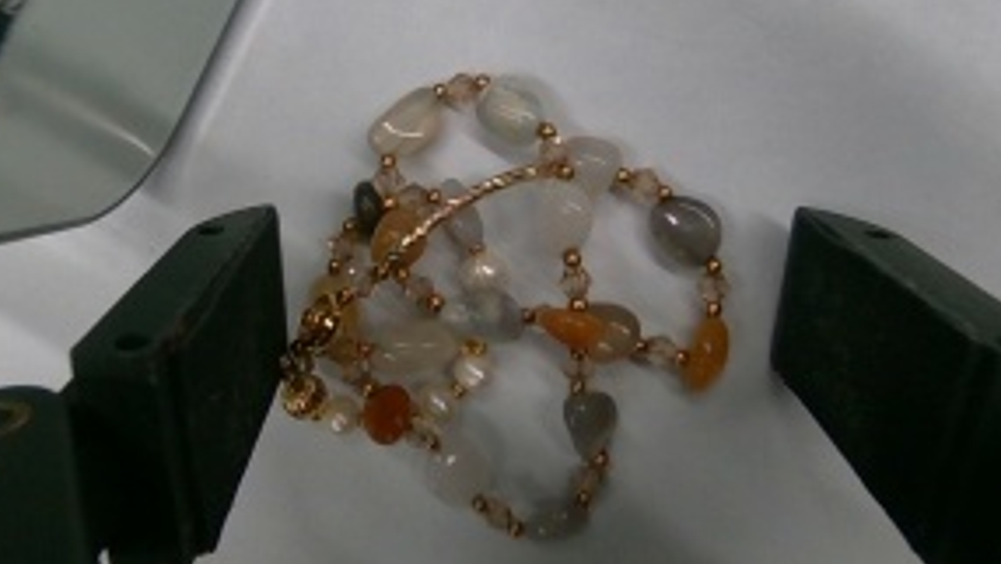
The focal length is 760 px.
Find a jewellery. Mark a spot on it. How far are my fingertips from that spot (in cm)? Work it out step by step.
Where the fingertips would meet: at (527, 275), depth ≈ 11.2 cm
Jewellery: at (414, 362), depth ≈ 10.2 cm
Forward = object depth - fingertip depth = 10.2 - 11.2 = -1.0 cm
Right of the fingertips ≈ -1.6 cm
Down from the fingertips ≈ 1.1 cm
Total distance = sqrt(forward^2 + right^2 + down^2) = sqrt((-1.0)^2 + (-1.6)^2 + 1.1^2) = 2.2 cm
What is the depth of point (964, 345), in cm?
6.5
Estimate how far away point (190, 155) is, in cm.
10.9
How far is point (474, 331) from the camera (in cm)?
10.4
